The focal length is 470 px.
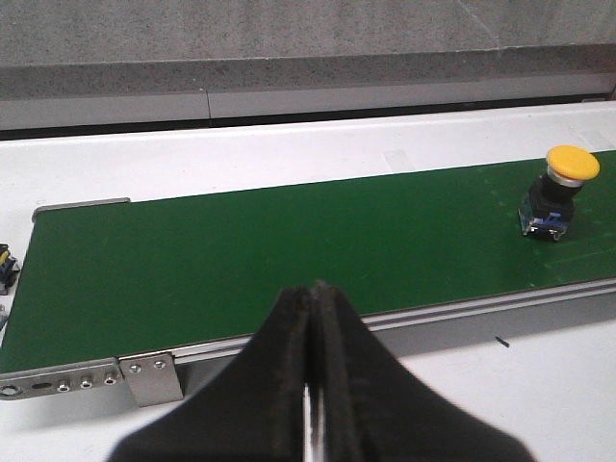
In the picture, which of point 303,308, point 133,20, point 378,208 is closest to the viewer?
point 303,308

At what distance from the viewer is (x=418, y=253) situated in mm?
388

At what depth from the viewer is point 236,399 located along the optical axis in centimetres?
7.0

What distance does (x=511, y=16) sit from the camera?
0.678 meters

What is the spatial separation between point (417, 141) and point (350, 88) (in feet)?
0.367

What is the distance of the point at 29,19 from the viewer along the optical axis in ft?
1.935

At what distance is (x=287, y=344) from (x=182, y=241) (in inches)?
12.35

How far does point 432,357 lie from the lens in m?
0.400

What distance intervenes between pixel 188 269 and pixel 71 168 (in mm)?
270

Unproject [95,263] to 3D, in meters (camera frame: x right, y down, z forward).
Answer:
(-0.164, 0.041, 0.366)

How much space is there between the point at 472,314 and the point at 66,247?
1.056 feet

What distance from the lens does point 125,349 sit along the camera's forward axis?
0.316 metres

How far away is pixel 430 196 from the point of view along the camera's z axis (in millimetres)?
439

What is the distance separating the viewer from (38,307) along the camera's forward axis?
336 mm

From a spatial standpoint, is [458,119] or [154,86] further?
[458,119]

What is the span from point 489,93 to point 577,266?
1.156 ft

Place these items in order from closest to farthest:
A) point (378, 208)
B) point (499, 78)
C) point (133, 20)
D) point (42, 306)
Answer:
point (42, 306)
point (378, 208)
point (133, 20)
point (499, 78)

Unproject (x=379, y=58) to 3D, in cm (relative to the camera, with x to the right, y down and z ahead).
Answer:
(8.7, -18.7, 58.4)

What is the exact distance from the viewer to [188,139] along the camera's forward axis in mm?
597

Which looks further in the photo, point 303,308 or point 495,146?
point 495,146

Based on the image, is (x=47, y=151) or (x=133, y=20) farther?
(x=133, y=20)

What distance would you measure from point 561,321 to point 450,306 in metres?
0.145

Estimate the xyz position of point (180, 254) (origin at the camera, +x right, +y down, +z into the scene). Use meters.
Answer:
(-0.102, 0.036, 0.376)
